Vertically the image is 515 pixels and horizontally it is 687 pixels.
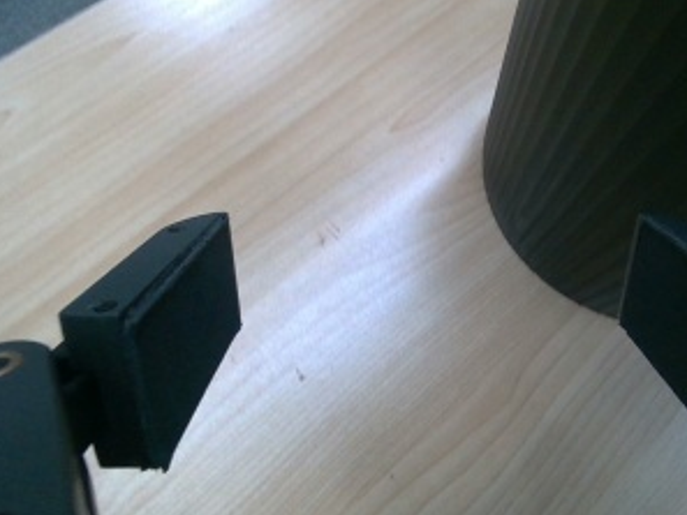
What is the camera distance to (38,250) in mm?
315

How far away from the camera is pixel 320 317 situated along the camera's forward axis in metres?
0.289

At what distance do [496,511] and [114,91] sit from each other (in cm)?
34.4

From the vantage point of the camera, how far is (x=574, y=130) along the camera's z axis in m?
0.179

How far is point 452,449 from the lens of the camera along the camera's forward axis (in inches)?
10.27

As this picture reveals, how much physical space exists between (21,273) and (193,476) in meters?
0.155

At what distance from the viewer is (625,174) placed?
16.8 centimetres

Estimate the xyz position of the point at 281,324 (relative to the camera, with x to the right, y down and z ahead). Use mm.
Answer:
(-34, 38, 289)

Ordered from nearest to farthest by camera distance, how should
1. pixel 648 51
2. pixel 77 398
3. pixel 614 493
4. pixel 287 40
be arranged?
pixel 77 398, pixel 648 51, pixel 614 493, pixel 287 40

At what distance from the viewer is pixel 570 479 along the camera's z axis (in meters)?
0.251

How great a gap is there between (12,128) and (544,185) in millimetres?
327

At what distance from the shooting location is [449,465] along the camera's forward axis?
10.18 inches

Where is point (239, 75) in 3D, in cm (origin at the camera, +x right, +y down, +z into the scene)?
(-6.8, -12.2, 34.4)

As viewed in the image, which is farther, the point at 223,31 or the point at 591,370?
the point at 223,31

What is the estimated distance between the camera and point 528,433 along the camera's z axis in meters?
0.260

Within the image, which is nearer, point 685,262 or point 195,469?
point 685,262

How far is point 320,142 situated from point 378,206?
5.8cm

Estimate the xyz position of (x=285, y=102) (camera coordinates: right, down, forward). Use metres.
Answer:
(-0.037, -0.101, 0.334)

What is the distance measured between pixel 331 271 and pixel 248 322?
0.055 m

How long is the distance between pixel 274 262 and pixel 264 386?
0.071 m

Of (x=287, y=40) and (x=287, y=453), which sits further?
(x=287, y=40)

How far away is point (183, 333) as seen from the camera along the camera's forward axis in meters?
0.086

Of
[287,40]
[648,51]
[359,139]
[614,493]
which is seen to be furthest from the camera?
[287,40]
